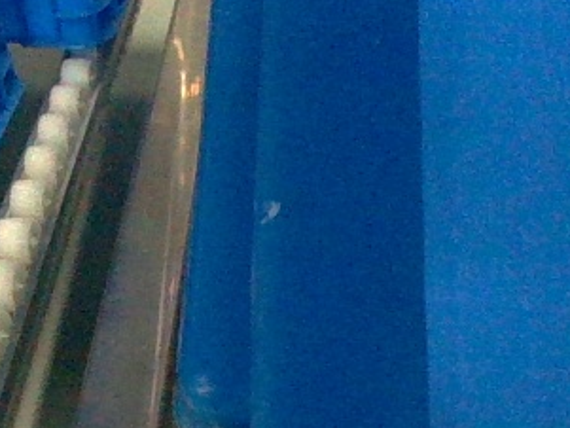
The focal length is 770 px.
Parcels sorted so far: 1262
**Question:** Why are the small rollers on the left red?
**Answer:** They're white, not red

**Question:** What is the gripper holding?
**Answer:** Nothing that can be seen

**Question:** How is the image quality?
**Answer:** The image is grainy and somewhat blurry.

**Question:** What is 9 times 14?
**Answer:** 9 times 14 is 126.

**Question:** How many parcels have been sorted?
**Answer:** 1262 parcels

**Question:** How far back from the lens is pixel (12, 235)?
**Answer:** 419 mm

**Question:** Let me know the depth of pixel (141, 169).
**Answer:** 488 mm

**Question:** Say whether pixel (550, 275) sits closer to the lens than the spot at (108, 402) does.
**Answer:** yes

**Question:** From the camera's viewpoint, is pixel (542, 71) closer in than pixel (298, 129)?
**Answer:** no

